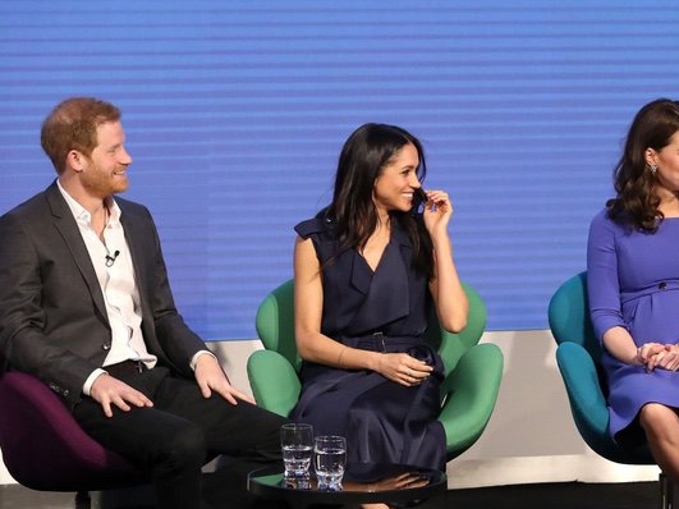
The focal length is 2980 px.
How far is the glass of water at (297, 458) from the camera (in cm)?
701.6
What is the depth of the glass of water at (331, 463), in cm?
689.5
